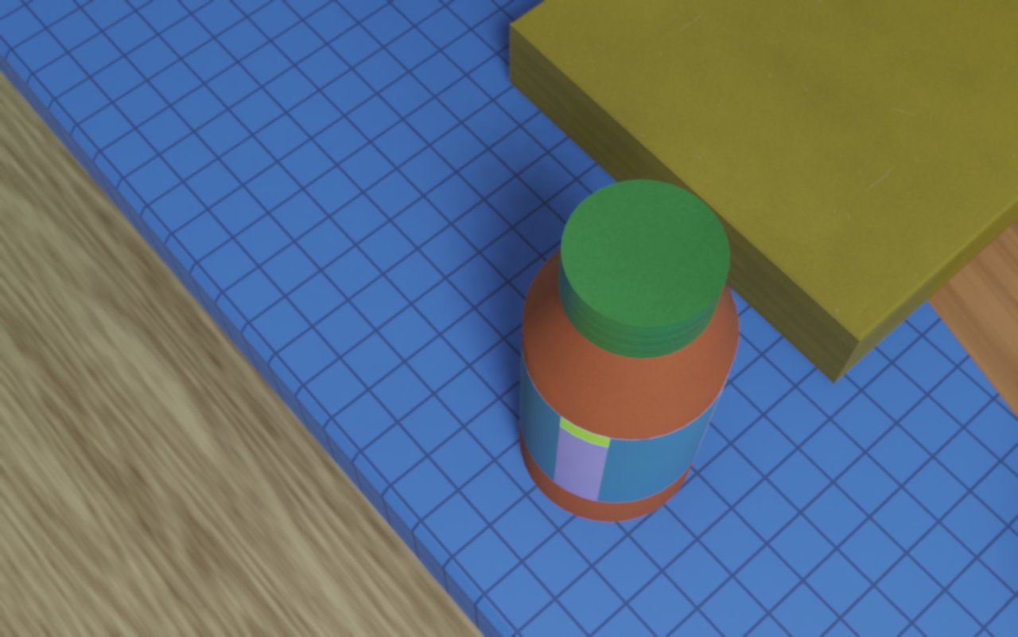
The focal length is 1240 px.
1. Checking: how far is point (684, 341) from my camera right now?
Approx. 8.8 in
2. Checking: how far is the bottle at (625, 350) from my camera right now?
Approx. 8.8 in
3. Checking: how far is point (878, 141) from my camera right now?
Approx. 12.2 in
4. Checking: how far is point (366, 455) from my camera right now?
Approx. 11.8 in
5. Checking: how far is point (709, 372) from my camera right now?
Approx. 9.3 in
